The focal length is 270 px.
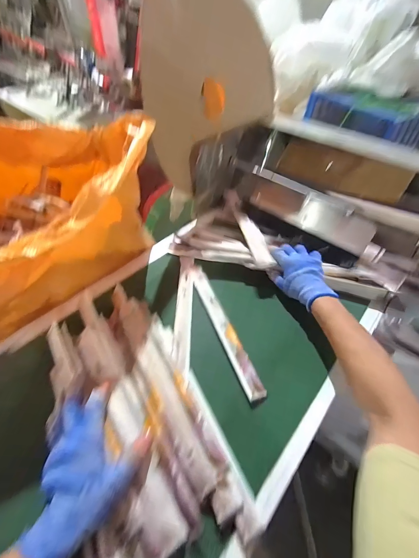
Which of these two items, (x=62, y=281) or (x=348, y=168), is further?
(x=348, y=168)

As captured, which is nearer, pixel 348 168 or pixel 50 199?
pixel 50 199

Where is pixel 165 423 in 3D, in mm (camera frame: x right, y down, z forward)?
(-53, 174, 322)

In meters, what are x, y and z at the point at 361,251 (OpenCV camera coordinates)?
(0.290, -0.053, 0.511)

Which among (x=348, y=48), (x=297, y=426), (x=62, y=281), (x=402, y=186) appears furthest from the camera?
(x=348, y=48)

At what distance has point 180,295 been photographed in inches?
18.71

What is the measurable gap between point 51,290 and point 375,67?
6.061 ft

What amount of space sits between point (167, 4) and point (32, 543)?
77.7 centimetres

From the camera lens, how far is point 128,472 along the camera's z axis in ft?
0.894

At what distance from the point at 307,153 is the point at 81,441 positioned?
0.700 m

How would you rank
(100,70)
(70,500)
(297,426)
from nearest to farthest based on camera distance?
(70,500) < (297,426) < (100,70)

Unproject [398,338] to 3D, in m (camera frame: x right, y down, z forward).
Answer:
(0.320, 0.102, 0.452)

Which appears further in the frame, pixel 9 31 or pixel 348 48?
pixel 9 31

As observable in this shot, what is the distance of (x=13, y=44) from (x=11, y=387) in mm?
2229

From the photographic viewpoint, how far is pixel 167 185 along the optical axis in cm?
53.8

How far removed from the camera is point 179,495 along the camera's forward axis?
0.283m

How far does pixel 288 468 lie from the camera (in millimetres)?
323

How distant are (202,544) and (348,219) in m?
0.538

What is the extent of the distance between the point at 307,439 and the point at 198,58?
2.337 ft

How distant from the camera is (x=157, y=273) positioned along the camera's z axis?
1.718ft

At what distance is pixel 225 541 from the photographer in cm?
27.9

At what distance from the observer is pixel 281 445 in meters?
0.348

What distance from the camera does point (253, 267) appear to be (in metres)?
0.523
